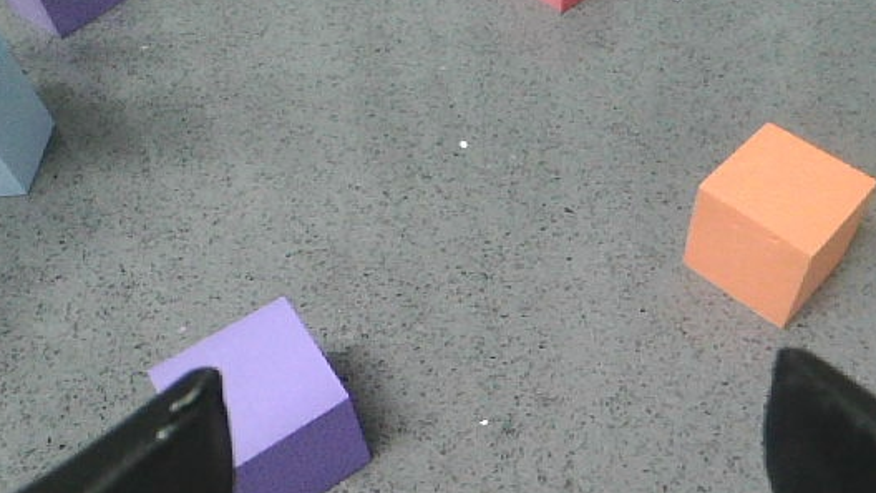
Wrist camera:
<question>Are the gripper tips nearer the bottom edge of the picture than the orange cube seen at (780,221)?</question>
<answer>Yes.</answer>
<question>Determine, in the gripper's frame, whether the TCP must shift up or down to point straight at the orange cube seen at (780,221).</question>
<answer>Go down.</answer>
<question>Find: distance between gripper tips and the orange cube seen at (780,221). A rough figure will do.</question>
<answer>That's about 11 inches.</answer>
